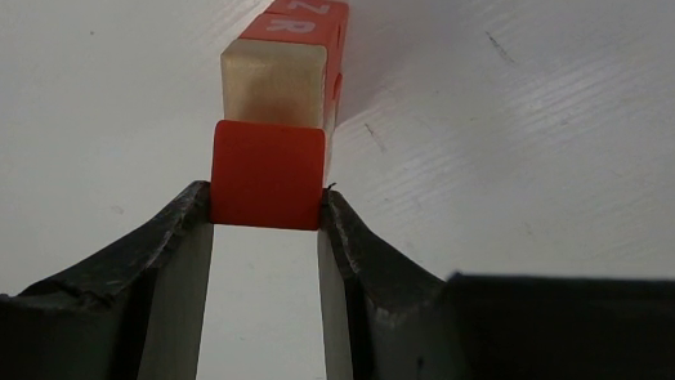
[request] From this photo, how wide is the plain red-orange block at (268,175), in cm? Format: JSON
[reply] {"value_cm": 2.9}
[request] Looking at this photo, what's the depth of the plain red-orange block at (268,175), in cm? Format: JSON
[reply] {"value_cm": 13.4}
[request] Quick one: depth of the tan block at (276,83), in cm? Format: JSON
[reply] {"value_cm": 14.4}
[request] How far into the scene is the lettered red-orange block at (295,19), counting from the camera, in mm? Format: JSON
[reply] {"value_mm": 174}
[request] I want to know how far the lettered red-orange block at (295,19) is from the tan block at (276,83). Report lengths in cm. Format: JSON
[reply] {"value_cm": 4.0}
